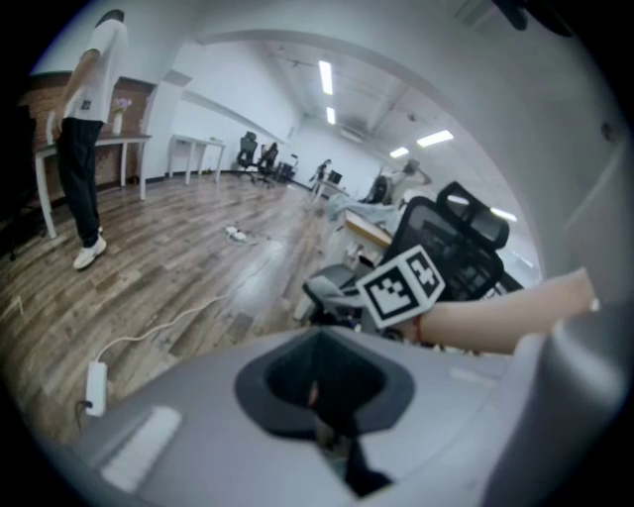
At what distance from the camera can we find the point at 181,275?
793 mm

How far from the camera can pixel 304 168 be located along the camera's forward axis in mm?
5397

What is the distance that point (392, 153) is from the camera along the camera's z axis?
4.455m

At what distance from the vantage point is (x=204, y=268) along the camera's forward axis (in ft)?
3.066

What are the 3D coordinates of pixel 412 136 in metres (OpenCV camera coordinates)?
(2.844, -3.548, 3.317)

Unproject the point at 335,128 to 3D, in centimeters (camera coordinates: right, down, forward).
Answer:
(67.5, -486.5, 471.5)

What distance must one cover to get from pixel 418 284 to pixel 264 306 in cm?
98.4

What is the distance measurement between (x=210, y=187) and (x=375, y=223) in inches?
106.98

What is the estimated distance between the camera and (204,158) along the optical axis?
2334 millimetres

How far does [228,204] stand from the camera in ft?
6.252

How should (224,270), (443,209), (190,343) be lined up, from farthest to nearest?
(224,270)
(190,343)
(443,209)

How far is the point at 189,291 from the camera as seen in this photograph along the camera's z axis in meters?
0.747

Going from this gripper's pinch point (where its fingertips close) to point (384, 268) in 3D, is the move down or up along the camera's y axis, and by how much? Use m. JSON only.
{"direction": "up", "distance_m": 0.036}

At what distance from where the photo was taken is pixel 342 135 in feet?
15.672

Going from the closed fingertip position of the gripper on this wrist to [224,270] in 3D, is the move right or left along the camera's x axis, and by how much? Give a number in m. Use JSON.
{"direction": "left", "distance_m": 0.714}

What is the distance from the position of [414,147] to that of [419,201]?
5.390 metres

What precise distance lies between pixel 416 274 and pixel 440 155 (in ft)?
18.300

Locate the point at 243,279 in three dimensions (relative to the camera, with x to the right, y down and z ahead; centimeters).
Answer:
(-55.9, 19.4, 103.9)

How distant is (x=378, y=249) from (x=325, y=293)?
434 millimetres

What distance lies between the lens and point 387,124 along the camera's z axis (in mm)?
3479

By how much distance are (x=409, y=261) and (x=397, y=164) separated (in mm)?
6401

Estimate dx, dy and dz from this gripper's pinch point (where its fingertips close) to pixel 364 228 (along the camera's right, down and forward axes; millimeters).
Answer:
(192, -165, 514)

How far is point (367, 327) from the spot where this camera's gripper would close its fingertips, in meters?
0.101

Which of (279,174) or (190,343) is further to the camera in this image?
(279,174)

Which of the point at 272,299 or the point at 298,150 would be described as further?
the point at 298,150

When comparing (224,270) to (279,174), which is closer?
(224,270)

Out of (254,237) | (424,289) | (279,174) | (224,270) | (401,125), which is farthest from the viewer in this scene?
(279,174)
